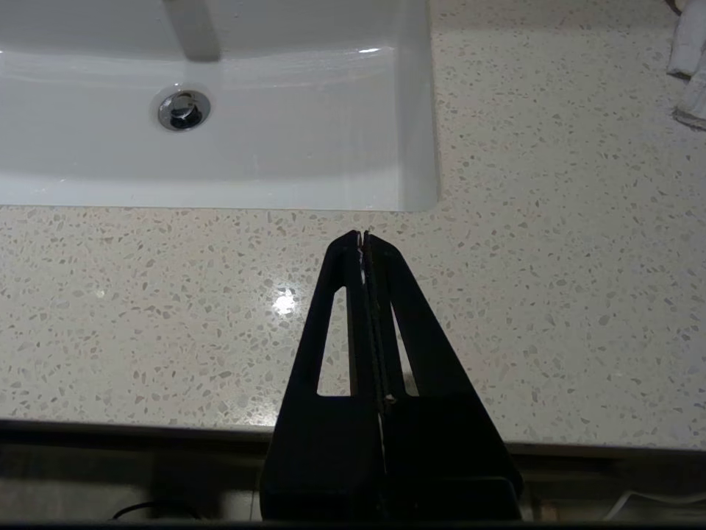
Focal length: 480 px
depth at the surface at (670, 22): 33.3 cm
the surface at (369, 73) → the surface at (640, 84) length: 24.9 cm
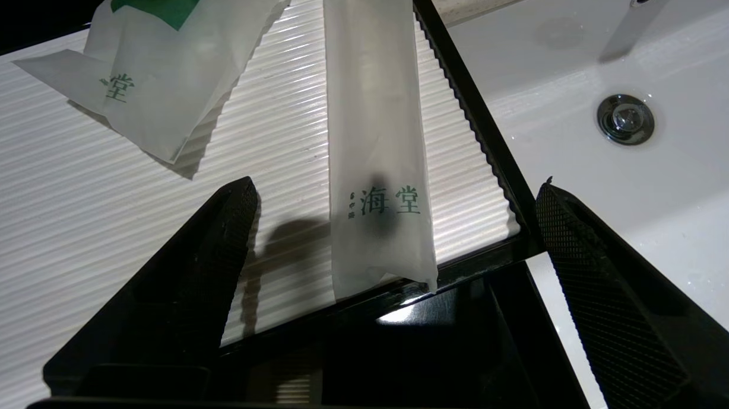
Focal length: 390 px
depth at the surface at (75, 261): 13.9 cm
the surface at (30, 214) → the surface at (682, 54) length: 53.8 cm
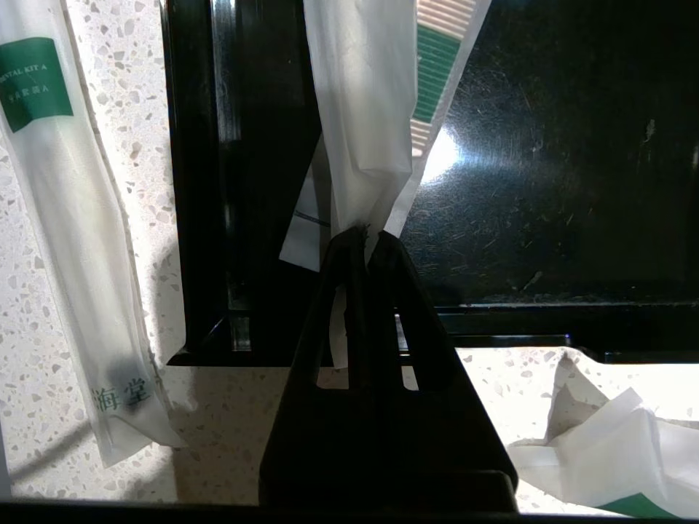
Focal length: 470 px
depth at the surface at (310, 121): 17.1 cm
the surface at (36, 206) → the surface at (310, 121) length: 11.0 cm
